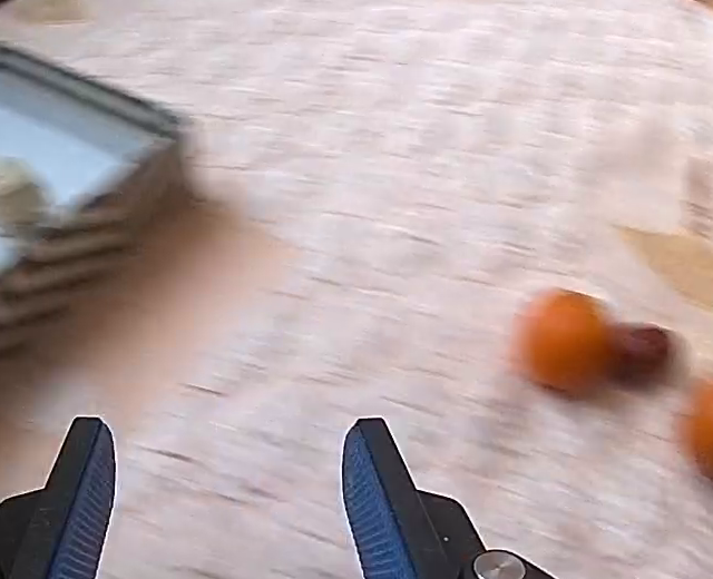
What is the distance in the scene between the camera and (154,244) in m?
0.25

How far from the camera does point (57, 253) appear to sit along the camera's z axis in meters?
0.20

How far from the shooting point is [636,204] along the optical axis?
0.955ft

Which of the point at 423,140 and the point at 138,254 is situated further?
the point at 423,140

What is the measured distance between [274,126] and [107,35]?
0.13m

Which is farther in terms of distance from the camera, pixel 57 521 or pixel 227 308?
pixel 227 308

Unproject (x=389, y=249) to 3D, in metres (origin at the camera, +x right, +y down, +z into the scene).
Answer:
(0.012, -0.015, 0.256)

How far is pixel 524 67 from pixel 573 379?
0.696ft

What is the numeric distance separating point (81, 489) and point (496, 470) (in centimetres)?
13.9

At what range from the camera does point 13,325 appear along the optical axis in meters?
0.20

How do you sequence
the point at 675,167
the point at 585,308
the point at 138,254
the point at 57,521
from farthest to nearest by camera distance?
the point at 675,167
the point at 138,254
the point at 585,308
the point at 57,521

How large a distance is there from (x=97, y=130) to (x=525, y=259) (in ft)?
0.60

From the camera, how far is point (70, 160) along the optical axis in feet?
0.89

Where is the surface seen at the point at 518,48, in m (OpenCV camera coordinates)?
(0.097, -0.135, 0.371)

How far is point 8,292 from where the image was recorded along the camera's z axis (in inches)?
7.51

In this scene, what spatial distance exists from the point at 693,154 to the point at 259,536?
28.3 cm

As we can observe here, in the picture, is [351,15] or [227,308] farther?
[351,15]

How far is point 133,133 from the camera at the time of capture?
258 mm

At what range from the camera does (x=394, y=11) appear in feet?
1.28

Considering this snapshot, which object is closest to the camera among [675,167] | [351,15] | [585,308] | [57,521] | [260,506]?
[57,521]

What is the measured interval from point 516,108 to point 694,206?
3.96 inches

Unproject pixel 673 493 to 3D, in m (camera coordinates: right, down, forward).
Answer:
(0.105, 0.065, 0.199)

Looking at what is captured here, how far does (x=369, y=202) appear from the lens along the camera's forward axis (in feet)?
0.90
